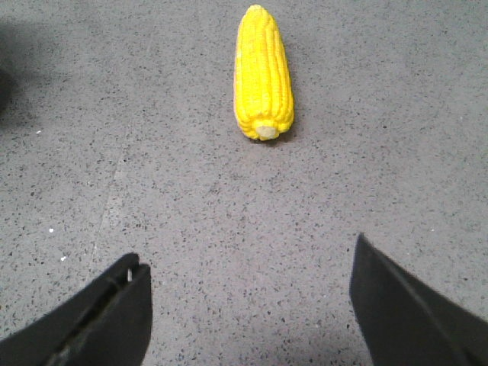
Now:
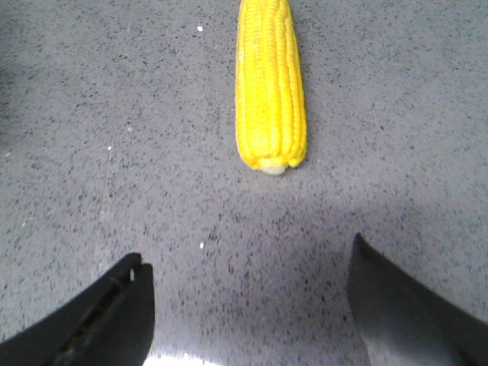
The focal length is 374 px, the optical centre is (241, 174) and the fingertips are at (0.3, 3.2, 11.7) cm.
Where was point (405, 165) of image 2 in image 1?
[379, 139]
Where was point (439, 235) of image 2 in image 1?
[414, 189]
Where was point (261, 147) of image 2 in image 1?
[255, 107]
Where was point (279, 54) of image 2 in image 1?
[269, 49]
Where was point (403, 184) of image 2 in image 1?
[379, 152]
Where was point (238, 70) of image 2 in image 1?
[236, 63]
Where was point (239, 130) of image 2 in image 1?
[237, 101]
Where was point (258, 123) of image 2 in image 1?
[252, 91]
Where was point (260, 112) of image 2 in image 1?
[254, 83]
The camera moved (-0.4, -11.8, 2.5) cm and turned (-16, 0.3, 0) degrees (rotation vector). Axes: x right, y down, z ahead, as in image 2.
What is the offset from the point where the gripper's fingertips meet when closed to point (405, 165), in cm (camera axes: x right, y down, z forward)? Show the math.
Match in image 1: (379, 139)
Lens distortion: small
With the camera's turn undone = (379, 139) rotated by (16, -0.3, 0) degrees = (386, 28)
Parallax in y = 28 − 165 = -137 px
Pixels from centre = 28 − 174 = -146 px
Depth = (focal length × move down − pixels from centre × move ahead) / parallax = (374 × (-11.8) − (-146) × 2.5) / (-137) = (-4413.2 − (-365)) / (-137) = -4048.2 / (-137) = 29.5 cm
Right of the camera = (x − centre x) × depth / focal length = (405 − 241) × 29.5 / 374 = 12.9 cm
Down from the camera = (y − centre y) × depth / focal length = (165 − 174) × 29.5 / 374 = -0.7 cm
Offset = (right, down, depth) − fingertips = (12.9, -0.7, 29.5) − (0.3, 3.2, 11.7) = (12.6, -3.9, 17.8) cm
Between the fingers? no
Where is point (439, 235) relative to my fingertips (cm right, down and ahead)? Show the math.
Match in image 1: (414, 189)
Lens distortion: small
With the camera's turn undone = (414, 189) rotated by (16, -0.3, 0) degrees = (416, 83)
Parallax in y = 83 − 235 = -152 px
Pixels from centre = 83 − 174 = -91 px
Depth = (focal length × move down − pixels from centre × move ahead) / parallax = (374 × (-11.8) − (-91) × 2.5) / (-152) = (-4413.2 − (-227.5)) / (-152) = -4185.7 / (-152) = 27.5 cm
Right of the camera ≈ 14.4 cm
Down from the camera ≈ 4.4 cm
Offset = (right, down, depth) − fingertips = (14.4, 4.4, 27.5) − (0.3, 3.2, 11.7) = (14.1, 1.2, 15.8) cm
Between the fingers? no
